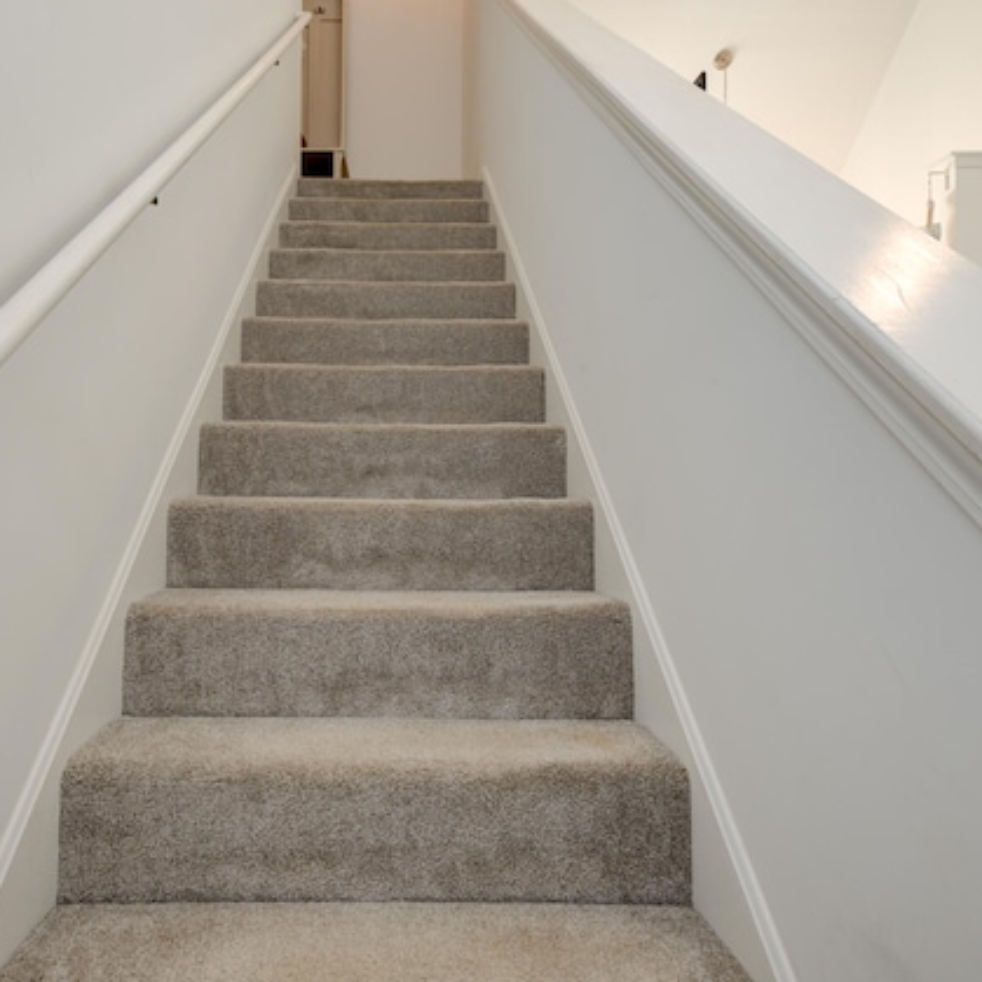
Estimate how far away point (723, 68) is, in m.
4.637
